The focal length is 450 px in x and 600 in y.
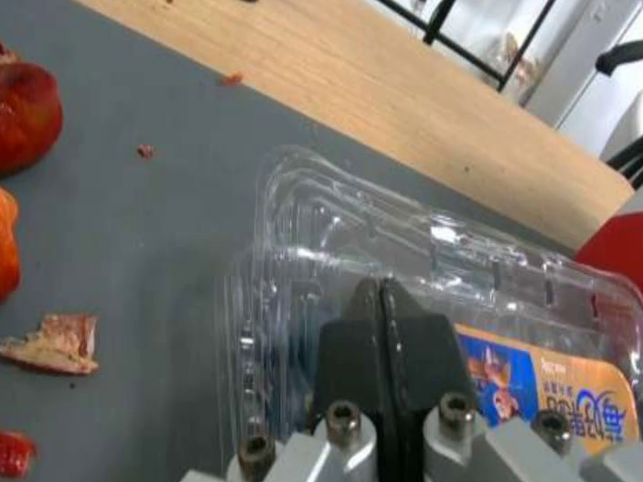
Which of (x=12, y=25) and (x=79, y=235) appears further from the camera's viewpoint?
(x=12, y=25)

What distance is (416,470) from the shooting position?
0.10 metres

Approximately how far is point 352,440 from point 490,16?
9.398ft

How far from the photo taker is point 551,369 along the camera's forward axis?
0.19 metres

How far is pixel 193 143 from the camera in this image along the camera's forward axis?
0.22m

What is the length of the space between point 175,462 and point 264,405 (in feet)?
0.11

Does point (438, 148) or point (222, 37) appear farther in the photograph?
point (438, 148)

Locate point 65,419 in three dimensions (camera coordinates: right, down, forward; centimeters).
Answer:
(-7.1, 3.7, 12.4)

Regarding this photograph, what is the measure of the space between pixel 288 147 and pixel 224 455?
0.494ft

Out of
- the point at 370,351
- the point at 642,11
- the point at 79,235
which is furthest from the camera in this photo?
the point at 642,11

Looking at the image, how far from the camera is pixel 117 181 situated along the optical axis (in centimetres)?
18.3

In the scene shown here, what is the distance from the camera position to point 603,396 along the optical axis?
19.9 centimetres

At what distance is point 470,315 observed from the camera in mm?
196

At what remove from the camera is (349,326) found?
0.13 m

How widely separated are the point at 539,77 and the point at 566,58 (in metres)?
0.18

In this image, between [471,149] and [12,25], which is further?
[471,149]

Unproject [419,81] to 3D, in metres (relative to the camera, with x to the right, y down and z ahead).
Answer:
(0.099, -0.120, 0.450)

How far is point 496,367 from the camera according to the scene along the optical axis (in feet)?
0.60

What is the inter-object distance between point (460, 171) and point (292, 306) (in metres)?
0.24

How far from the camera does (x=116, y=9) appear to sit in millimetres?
257

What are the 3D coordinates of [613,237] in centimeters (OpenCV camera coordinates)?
(21.1, -0.2, 31.0)

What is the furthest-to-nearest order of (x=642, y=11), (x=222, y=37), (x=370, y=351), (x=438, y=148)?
(x=642, y=11), (x=438, y=148), (x=222, y=37), (x=370, y=351)

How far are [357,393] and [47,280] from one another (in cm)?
10.5
